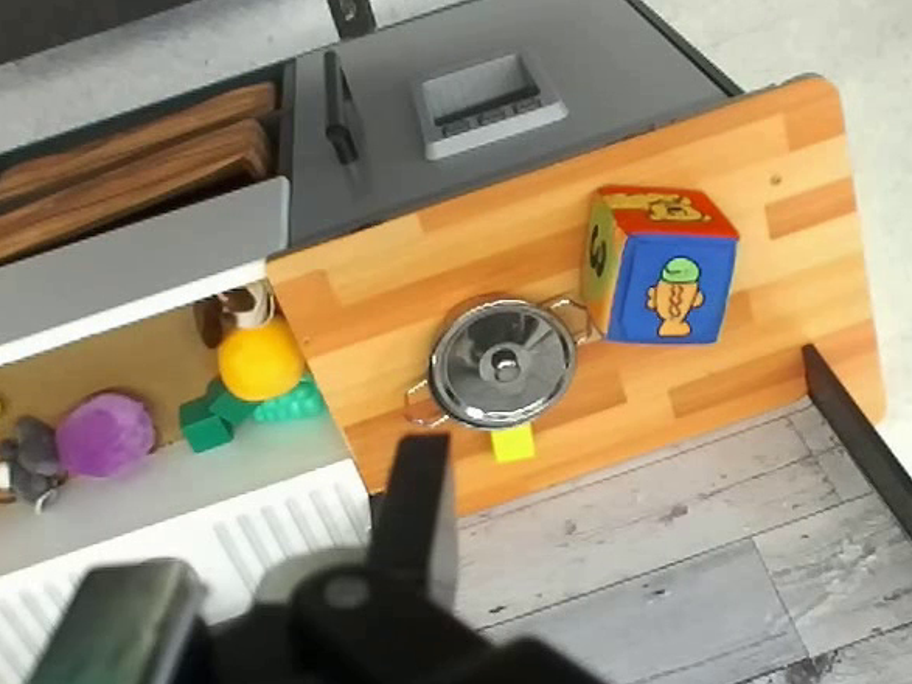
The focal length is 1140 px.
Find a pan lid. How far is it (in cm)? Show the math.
Location: (504, 353)
Opposite edges: (429, 363), (574, 363)
Size in pixels = 574 - 429 = 145 px
Actual size ≈ 9.9 cm
Depth = focal length · actual size / size in pixels = 1140 · 9.9 / 145 = 77.8 cm
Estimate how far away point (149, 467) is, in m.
0.882
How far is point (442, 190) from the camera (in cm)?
78.0
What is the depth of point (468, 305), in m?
0.782
